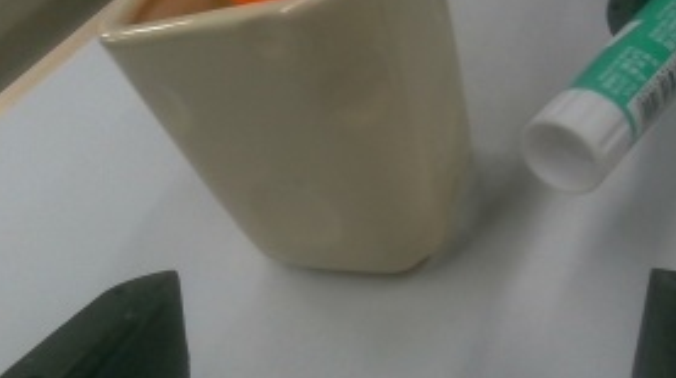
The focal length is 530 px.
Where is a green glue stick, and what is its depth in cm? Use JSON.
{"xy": [594, 120], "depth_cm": 13.4}
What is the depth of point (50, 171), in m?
0.325
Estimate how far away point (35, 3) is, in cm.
137.1
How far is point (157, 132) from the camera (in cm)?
31.6
